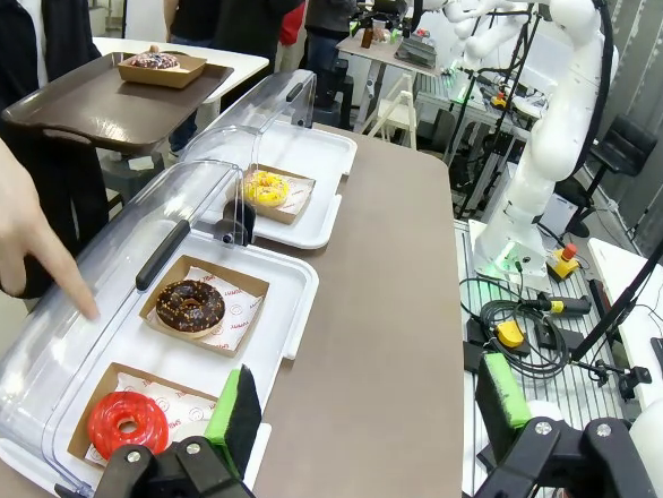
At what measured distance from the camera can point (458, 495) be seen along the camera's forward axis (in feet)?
1.383

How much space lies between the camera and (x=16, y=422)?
227 mm

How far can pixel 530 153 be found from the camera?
0.872 metres

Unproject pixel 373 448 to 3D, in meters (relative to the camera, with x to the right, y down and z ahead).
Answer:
(0.051, 0.242, 0.455)

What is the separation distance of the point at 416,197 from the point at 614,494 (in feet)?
2.880

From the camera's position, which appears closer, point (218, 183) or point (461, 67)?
point (218, 183)

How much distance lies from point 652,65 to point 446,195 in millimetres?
3400

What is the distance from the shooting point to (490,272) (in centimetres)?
99.3

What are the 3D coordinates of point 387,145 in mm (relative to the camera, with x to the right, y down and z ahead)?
(154, -284, 1096)

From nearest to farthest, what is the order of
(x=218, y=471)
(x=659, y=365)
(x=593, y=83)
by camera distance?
(x=218, y=471) → (x=593, y=83) → (x=659, y=365)

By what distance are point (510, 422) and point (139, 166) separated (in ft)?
5.930

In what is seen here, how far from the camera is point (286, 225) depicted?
2.361ft

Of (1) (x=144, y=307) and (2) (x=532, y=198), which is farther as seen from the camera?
(2) (x=532, y=198)

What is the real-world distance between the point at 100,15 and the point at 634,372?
15.408ft

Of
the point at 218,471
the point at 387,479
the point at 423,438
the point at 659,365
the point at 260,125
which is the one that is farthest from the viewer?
the point at 659,365

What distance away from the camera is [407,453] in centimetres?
45.7

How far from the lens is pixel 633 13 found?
271.2 centimetres

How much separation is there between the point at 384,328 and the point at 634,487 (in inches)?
21.34

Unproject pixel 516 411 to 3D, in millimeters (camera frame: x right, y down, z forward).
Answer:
(55, 49, 108)

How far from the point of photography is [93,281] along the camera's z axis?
339mm

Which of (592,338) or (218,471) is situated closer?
(218,471)

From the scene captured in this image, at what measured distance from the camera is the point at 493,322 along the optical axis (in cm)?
85.6
